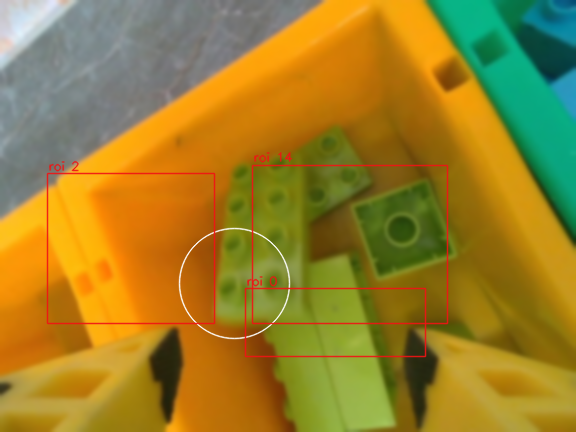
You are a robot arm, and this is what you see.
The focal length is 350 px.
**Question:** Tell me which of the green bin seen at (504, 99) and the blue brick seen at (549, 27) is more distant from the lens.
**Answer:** The blue brick.

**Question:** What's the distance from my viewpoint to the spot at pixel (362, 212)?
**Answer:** 142 millimeters.

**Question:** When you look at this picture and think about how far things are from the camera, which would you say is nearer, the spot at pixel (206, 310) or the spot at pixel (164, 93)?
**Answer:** The spot at pixel (206, 310).

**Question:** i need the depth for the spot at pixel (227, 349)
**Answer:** 134 millimeters.

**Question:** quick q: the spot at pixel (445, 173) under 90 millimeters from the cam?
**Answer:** No.

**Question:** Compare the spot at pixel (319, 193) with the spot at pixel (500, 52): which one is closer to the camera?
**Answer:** The spot at pixel (500, 52).

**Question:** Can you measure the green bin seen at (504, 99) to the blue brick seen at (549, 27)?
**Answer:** 53 millimeters.

